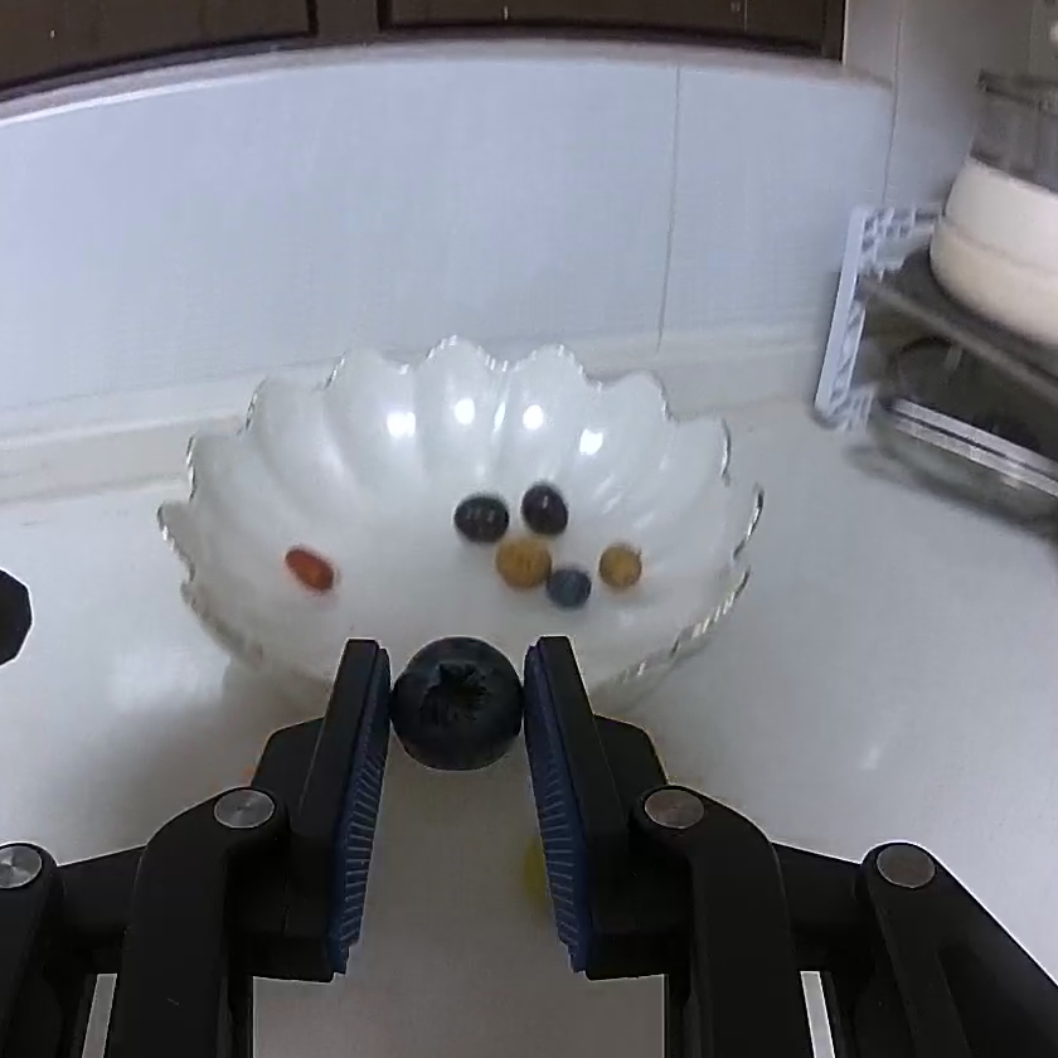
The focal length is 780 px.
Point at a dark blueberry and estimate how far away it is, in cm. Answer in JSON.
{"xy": [455, 703], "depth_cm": 11.5}
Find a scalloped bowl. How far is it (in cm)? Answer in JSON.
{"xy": [357, 470], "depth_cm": 46.3}
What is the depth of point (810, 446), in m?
0.513
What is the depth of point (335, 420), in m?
0.464
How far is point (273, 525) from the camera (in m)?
0.414
